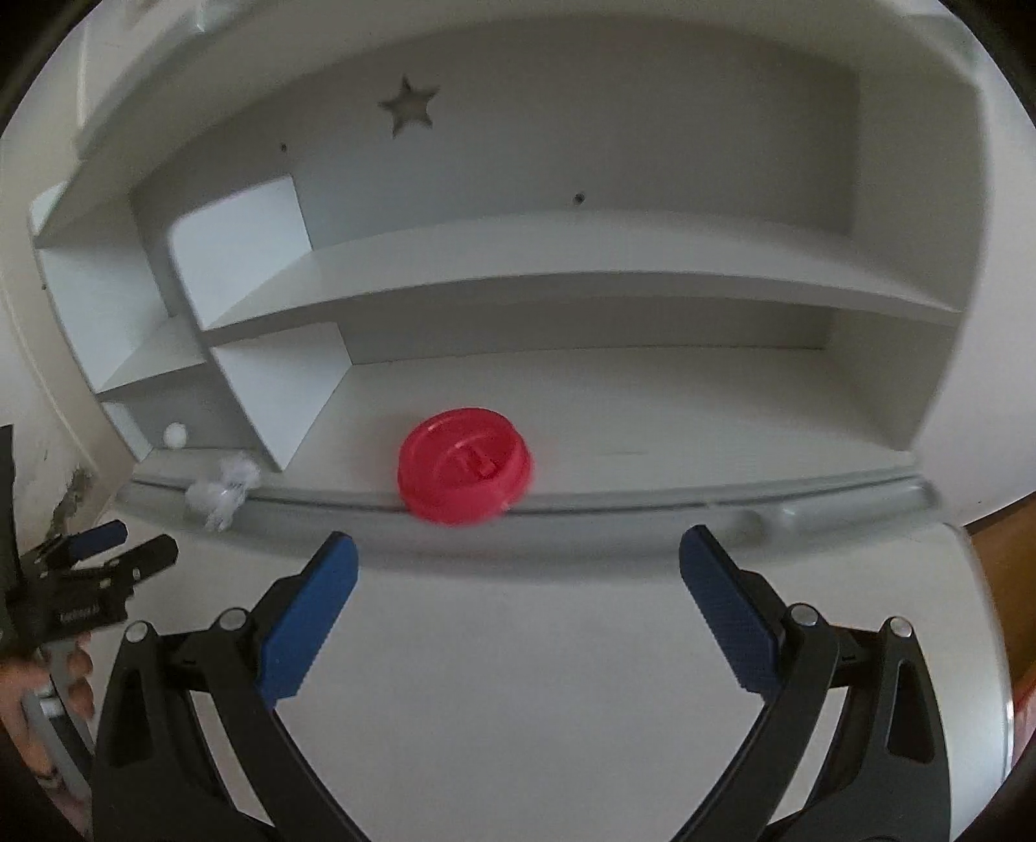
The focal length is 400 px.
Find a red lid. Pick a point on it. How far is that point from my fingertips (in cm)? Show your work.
Where the fingertips would meet: at (523, 533), depth ≈ 12.9 cm
Red lid: at (465, 464), depth ≈ 22.8 cm
Ahead = object depth − fingertip depth = 22.8 − 12.9 = 9.9 cm
Right of the fingertips ≈ -3.3 cm
Down from the fingertips ≈ -1.3 cm
Distance = √(ahead² + right² + down²) = √(9.9² + (-3.3)² + (-1.3)²) = 10.5 cm
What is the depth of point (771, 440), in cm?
24.1
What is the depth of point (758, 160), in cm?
20.7
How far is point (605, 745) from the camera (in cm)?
12.5
